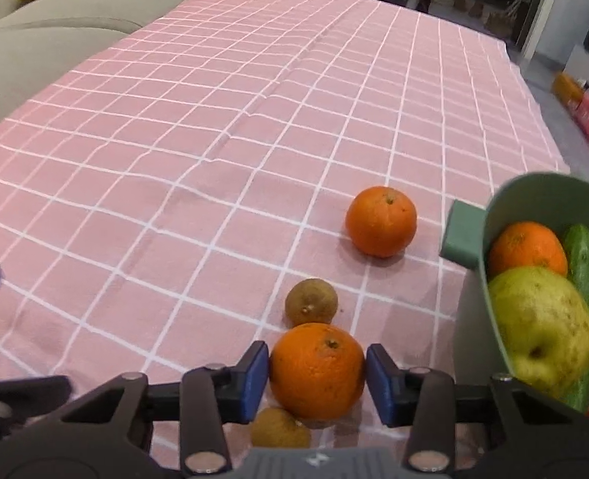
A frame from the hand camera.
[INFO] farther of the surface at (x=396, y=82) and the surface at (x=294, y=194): The surface at (x=396, y=82)
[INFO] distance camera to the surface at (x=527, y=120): 42cm
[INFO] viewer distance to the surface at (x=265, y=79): 39cm
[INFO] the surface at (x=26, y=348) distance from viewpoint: 17cm
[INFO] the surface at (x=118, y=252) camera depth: 22cm
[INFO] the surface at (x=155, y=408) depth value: 9cm
